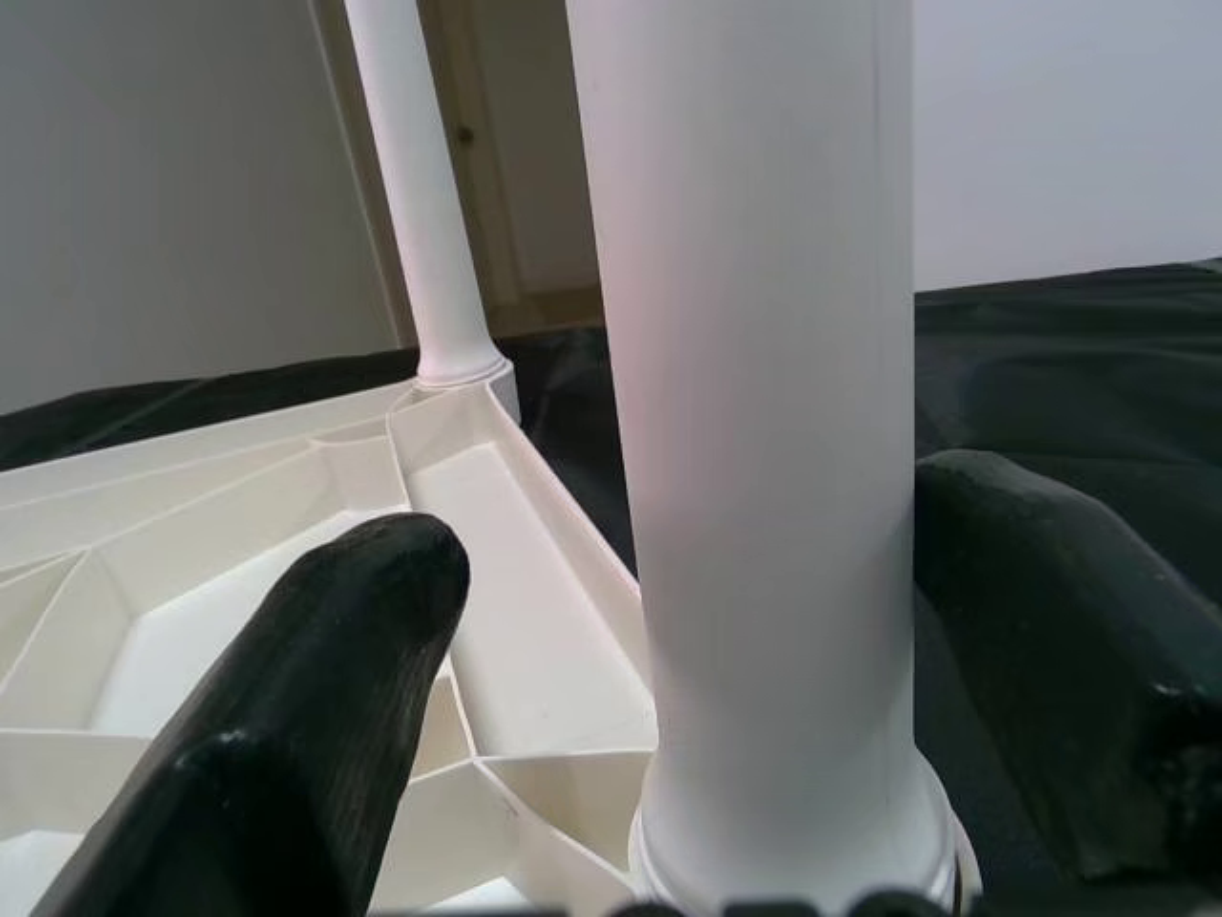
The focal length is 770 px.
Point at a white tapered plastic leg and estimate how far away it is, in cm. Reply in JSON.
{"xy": [745, 125], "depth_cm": 6.9}
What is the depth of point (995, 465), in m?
0.089
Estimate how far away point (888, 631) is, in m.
0.088
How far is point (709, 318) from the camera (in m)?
0.075
